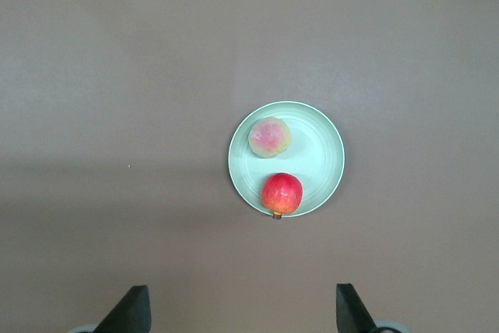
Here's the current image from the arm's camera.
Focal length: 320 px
**Question:** Sideways move to line up with the pomegranate at 283,187, please. I need it in millimetres. Return JSON. Count right as positive.
**Answer:** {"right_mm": 49}

**Question:** Sideways move to line up with the blushed round fruit at 270,135, please. I need it in millimetres. Return JSON. Count right as positive.
**Answer:** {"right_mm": 26}

**Question:** How much does the wrist need to advance for the fingertips to be even with the blushed round fruit at 270,135 in millimetres? Return JSON.
**Answer:** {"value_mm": 410}

**Question:** how much further forward from the gripper tips to the pomegranate at 283,187
I need it in millimetres. Return JSON.
**Answer:** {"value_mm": 411}

